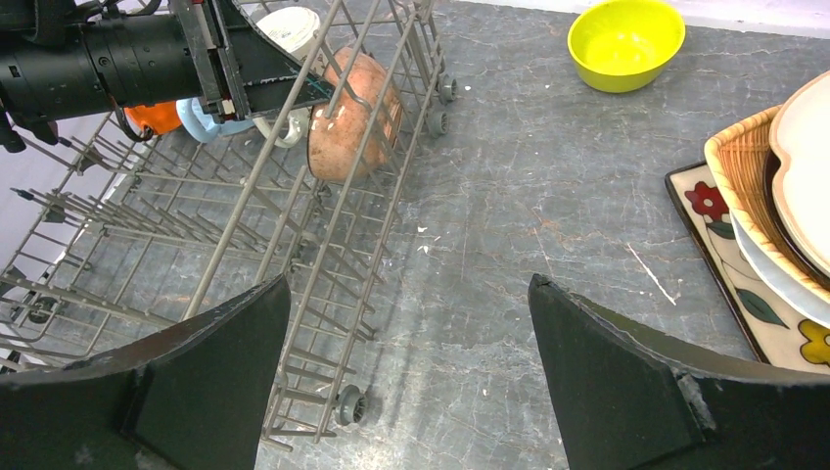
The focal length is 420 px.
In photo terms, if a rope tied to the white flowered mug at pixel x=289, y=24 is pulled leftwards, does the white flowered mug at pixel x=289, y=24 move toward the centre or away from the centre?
Away from the centre.
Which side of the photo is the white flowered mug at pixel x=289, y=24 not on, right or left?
Right.
